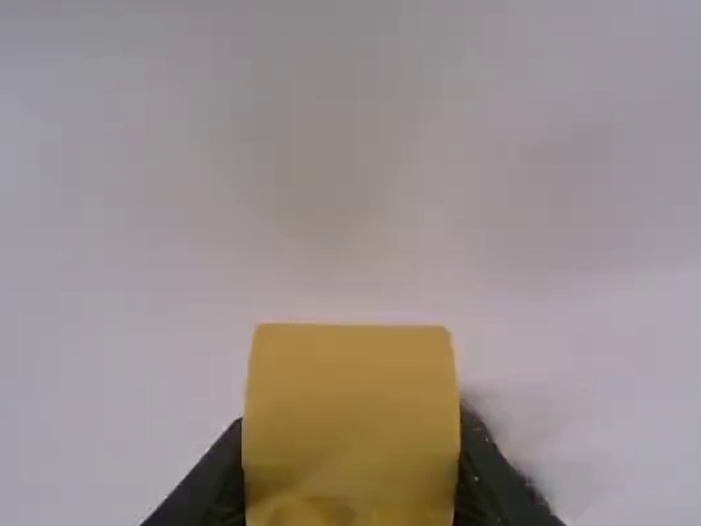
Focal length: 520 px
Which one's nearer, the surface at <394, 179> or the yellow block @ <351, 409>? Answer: The yellow block @ <351, 409>
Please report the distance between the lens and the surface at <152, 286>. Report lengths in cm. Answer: 14.7 centimeters
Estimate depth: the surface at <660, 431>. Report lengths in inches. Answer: 7.6 inches
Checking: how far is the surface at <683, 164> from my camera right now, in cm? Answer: 13.6 centimeters
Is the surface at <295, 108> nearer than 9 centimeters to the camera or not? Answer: No
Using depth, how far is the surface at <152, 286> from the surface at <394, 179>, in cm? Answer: 7.5 centimeters
